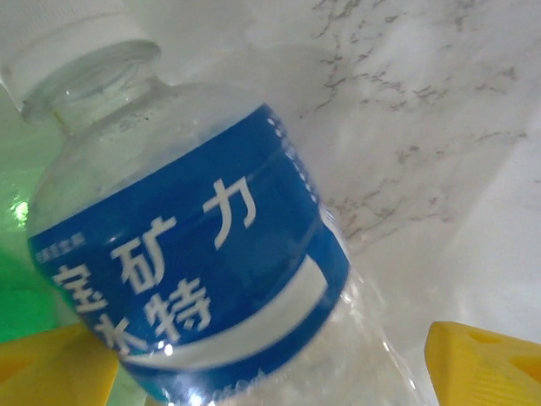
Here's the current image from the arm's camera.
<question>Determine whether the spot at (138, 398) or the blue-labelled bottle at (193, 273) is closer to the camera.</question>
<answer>The blue-labelled bottle at (193, 273) is nearer.</answer>
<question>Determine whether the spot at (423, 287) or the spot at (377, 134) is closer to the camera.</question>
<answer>The spot at (377, 134) is nearer.</answer>
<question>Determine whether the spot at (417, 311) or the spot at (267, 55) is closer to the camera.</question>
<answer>The spot at (267, 55) is nearer.</answer>
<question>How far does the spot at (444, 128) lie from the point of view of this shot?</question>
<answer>About 0.120 m.</answer>
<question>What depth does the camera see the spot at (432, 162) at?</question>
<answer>About 0.123 m from the camera.</answer>
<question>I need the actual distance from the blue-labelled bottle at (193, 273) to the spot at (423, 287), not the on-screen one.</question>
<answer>It comes to 0.109 m.</answer>
